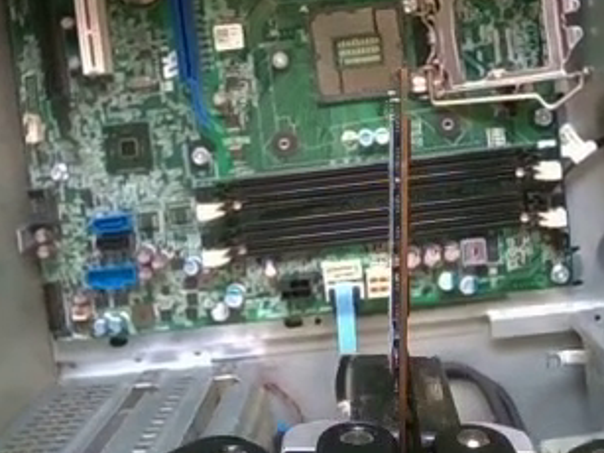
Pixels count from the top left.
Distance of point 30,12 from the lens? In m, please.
roughly 0.353 meters
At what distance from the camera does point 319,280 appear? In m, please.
roughly 0.364 meters
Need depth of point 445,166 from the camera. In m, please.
roughly 0.347 meters
